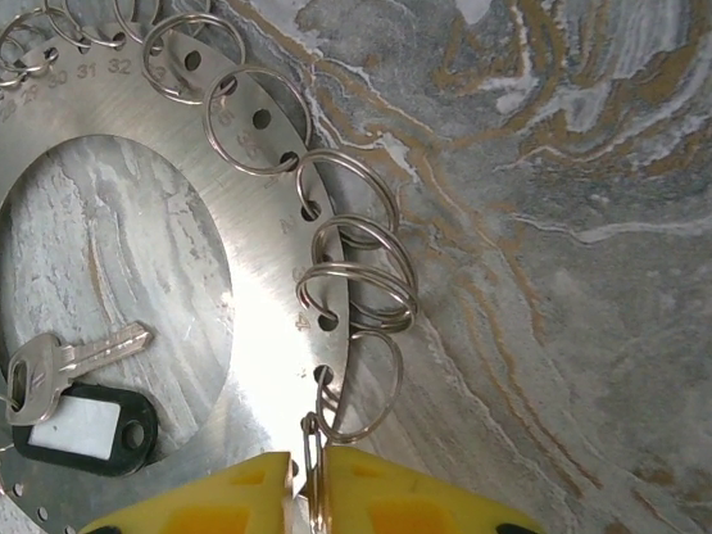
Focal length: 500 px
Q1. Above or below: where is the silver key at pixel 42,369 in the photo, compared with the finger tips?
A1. The silver key at pixel 42,369 appears above the finger tips in the photo.

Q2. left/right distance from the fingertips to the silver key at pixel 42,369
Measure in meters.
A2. 0.075 m left, approximately.

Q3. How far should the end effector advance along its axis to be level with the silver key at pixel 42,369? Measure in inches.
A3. Close to 1.9 in.

